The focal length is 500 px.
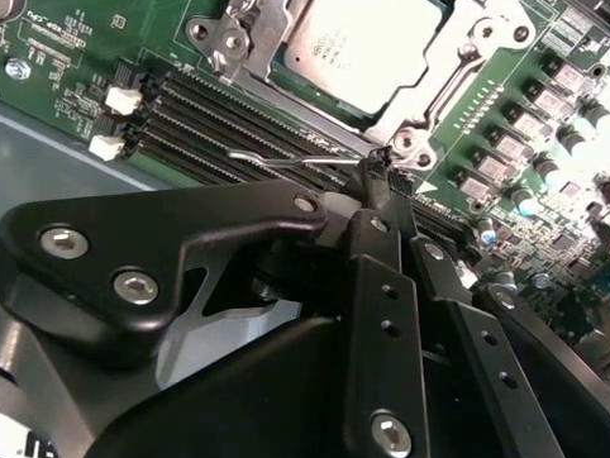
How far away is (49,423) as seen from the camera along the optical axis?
0.07 m

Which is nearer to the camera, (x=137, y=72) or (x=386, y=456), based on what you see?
(x=386, y=456)

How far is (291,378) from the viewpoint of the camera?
7.5 cm

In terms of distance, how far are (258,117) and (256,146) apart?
0.039ft

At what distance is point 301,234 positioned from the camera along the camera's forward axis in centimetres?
10.7

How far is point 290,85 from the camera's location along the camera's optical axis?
0.18 metres

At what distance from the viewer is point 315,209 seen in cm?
11.4

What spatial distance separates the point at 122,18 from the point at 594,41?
0.16 metres

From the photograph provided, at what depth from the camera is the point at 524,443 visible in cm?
6.8

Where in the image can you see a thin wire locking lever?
(324, 161)

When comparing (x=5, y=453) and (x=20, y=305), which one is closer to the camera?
(x=20, y=305)

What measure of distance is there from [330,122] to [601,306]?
15.1 cm

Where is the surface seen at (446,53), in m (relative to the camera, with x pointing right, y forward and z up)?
(0.047, 0.162, 0.058)

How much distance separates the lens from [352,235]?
111 mm

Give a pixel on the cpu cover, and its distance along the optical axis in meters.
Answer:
(467, 37), 0.162 meters

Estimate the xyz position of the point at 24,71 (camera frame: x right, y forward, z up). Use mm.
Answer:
(-101, 185, 57)

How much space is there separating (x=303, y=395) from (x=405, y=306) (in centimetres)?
2.7

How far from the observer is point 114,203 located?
8.7cm
